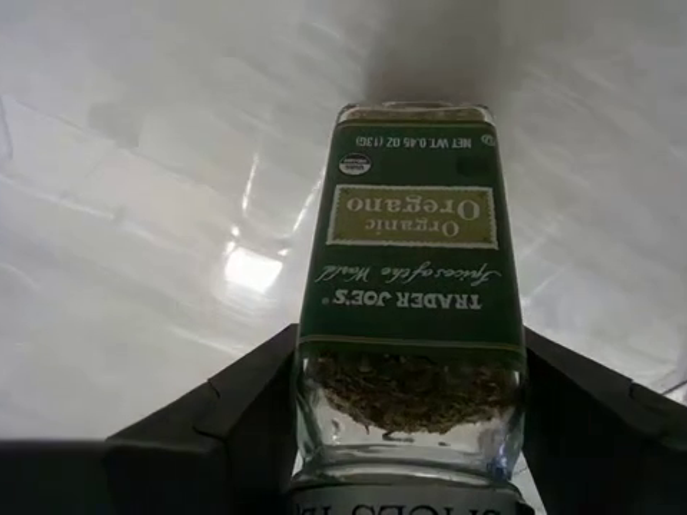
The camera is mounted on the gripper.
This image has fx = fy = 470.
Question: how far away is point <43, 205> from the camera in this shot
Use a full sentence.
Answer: Seen from the camera, point <43, 205> lies at a depth of 19.1 centimetres.

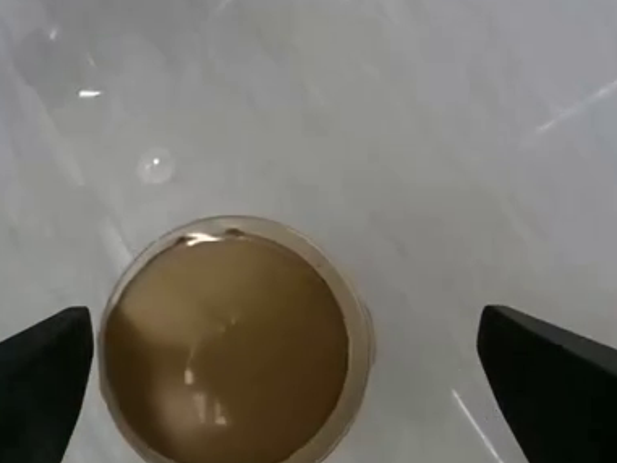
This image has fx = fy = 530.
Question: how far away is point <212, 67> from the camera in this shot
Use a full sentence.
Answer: Seen from the camera, point <212, 67> lies at a depth of 24.4 centimetres.

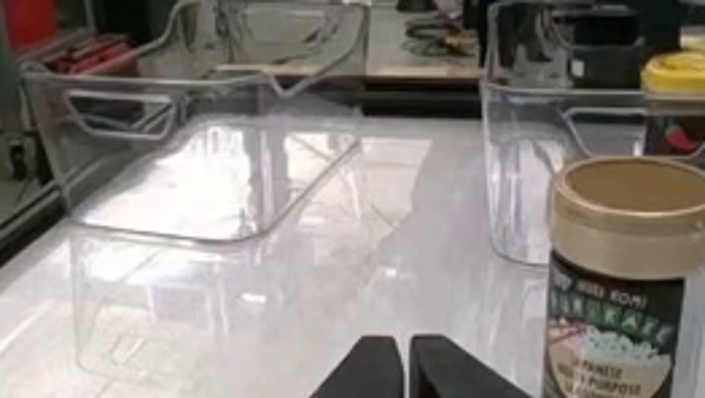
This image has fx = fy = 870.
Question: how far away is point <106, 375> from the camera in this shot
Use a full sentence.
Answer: Seen from the camera, point <106, 375> lies at a depth of 41.7 centimetres.

